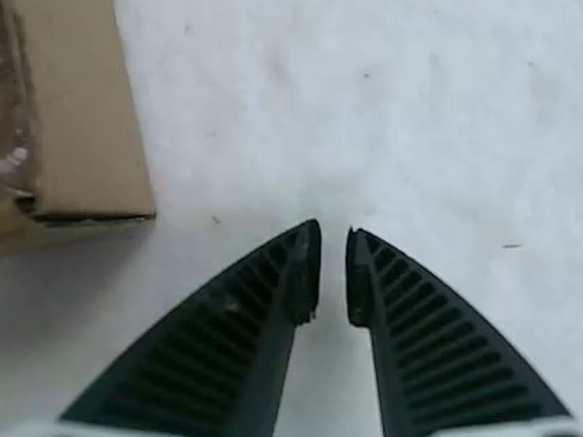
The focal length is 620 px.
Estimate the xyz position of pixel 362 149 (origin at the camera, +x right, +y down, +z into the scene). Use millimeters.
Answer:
(20, -19, 170)

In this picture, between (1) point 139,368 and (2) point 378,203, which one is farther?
(2) point 378,203

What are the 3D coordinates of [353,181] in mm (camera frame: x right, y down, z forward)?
(17, -10, 170)

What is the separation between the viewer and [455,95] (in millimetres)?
167

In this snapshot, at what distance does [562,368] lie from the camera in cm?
15.9

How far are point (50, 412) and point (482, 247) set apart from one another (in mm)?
123

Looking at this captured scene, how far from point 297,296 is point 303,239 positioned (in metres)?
0.014

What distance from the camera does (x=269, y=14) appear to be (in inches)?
6.92

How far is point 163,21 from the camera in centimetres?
18.1

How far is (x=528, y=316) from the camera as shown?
0.161 meters

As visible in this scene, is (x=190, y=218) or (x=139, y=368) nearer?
(x=139, y=368)

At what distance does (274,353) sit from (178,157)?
84mm

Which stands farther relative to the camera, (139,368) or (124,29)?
(124,29)

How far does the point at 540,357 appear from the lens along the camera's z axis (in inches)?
6.31

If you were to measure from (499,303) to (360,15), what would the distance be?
0.288 feet

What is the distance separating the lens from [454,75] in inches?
6.58

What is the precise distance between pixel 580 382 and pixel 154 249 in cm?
11.7

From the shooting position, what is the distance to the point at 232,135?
0.176 metres

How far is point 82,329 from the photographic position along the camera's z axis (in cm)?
17.5

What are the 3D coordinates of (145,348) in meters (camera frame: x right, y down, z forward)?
(-0.021, 0.019, 0.098)

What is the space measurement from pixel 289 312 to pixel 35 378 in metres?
0.095
